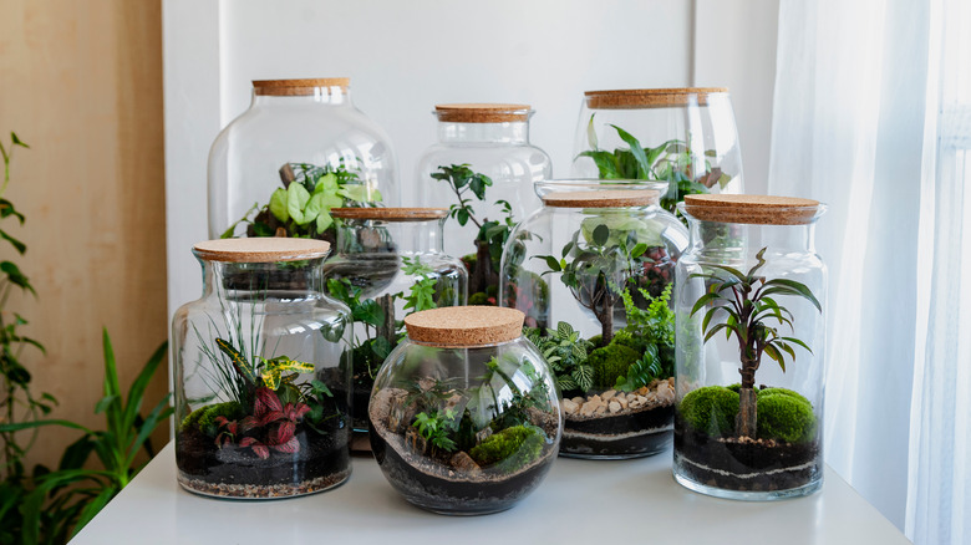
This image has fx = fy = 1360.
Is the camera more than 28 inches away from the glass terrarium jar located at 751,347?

Yes.

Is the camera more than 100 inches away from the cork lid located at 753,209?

No.

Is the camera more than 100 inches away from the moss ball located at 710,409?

No.

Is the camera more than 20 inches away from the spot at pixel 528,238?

Yes.

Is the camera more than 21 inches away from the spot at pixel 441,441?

Yes.

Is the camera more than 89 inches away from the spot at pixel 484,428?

No.

